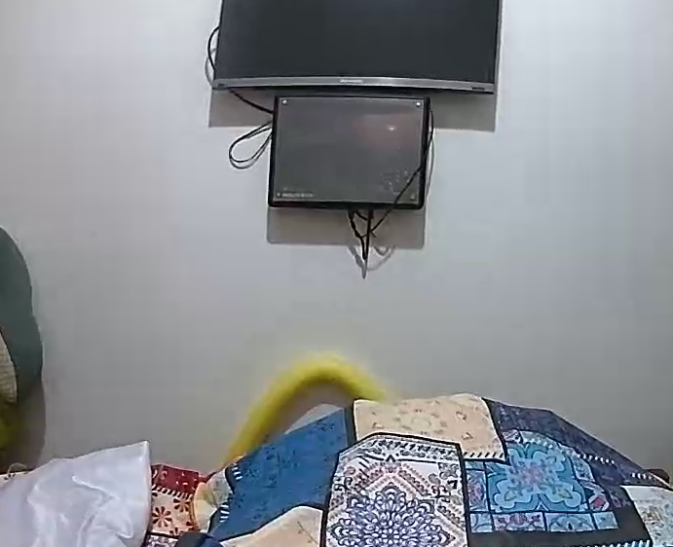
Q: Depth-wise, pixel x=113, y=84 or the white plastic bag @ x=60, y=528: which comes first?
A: The white plastic bag @ x=60, y=528 is closer to the camera.
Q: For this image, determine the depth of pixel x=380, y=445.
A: Around 747 mm.
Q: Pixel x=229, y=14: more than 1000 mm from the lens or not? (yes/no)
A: Yes
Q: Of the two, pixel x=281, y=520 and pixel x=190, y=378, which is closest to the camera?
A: Pixel x=281, y=520 is in front.
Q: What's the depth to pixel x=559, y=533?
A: I'd estimate 626 mm.
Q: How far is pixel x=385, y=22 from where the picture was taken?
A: About 1443 mm.
